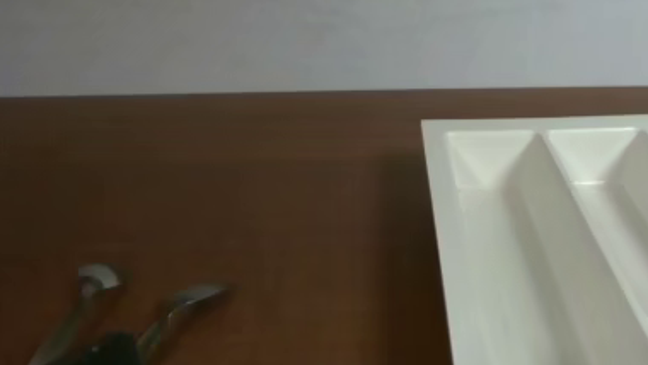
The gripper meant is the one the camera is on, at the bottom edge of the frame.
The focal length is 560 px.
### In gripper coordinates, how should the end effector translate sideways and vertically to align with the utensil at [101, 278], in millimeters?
Left: 196 millimeters / down: 151 millimeters

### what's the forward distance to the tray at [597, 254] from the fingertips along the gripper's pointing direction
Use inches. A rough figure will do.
7 inches

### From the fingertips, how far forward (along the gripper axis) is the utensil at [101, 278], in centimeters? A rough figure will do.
21 centimeters

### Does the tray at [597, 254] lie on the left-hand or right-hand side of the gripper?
Right

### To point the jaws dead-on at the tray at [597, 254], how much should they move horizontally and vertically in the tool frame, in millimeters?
Right: 107 millimeters / down: 111 millimeters

